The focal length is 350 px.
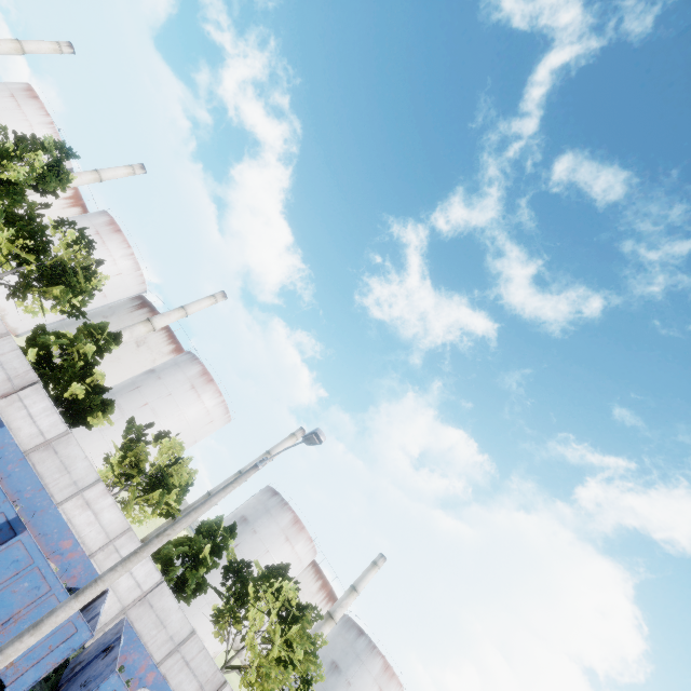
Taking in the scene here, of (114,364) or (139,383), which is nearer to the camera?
(139,383)

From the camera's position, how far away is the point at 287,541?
48344 mm

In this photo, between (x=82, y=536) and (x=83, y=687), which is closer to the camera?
(x=83, y=687)

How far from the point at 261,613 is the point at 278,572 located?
2503 mm

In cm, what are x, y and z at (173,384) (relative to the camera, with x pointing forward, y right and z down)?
(4731, -2358, 540)

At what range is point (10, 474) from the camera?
14070mm

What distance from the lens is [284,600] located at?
74.8ft

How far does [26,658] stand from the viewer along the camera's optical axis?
1012cm

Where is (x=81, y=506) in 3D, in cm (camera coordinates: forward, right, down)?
(1689, -1291, 789)

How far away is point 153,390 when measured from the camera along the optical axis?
46219 millimetres

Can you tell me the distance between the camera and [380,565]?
2146 inches

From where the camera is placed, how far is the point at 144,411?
146 ft

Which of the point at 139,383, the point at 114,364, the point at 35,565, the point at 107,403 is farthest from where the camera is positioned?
the point at 114,364

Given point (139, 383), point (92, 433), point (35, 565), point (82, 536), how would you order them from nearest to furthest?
point (35, 565) < point (82, 536) < point (92, 433) < point (139, 383)

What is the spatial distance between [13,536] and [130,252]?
159 feet

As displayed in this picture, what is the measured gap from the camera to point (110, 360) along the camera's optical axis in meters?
76.6

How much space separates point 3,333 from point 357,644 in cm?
5979

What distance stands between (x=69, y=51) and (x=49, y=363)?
62149 mm

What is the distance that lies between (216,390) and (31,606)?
40.2 metres

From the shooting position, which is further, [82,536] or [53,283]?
[53,283]

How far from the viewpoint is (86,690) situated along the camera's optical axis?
10.7m

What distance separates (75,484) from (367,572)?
161 ft

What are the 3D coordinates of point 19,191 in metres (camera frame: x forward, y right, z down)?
(22.06, -20.79, -9.82)
